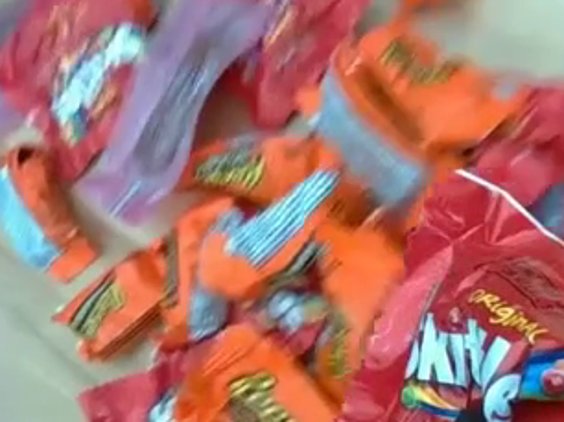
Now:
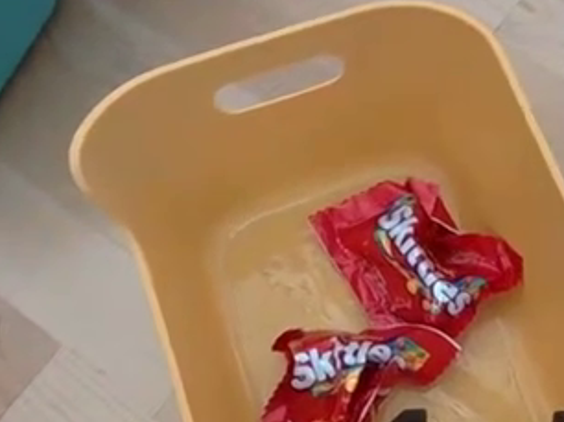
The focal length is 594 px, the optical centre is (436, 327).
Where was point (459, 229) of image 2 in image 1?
out of view
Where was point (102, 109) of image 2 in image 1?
out of view
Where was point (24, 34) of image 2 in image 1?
out of view
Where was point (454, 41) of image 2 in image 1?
out of view
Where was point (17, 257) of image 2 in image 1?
out of view
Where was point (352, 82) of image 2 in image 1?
out of view
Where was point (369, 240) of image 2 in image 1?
out of view
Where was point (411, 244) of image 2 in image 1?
out of view
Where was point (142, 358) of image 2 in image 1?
out of view
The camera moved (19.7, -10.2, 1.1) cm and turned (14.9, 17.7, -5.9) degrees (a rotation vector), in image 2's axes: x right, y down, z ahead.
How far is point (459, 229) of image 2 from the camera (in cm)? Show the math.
Match in image 1: out of view, so can't triangulate
Depth by eye: about 25.5 cm
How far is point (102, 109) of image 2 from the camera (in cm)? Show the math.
Match in image 1: out of view, so can't triangulate
Depth by eye: about 18.6 cm
